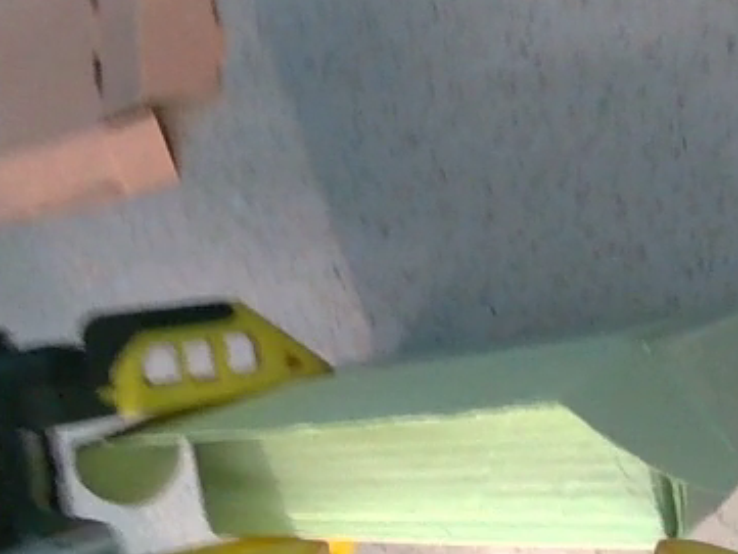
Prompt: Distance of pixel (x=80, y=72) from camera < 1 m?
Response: Yes

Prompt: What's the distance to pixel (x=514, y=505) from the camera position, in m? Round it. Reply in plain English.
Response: Looking through the camera, pixel (x=514, y=505) is about 0.18 m away.

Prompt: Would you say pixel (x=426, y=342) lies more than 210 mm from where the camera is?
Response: Yes

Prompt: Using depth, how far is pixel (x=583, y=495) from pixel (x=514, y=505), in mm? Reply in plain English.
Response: The straight-line distance between pixel (x=583, y=495) and pixel (x=514, y=505) is 18 mm.

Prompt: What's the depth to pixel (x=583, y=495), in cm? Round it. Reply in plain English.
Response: Pixel (x=583, y=495) lies at roughly 17 cm from the camera.

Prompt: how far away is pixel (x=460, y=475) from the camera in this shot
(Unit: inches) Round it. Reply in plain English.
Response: The range from the camera to pixel (x=460, y=475) is 7 in.

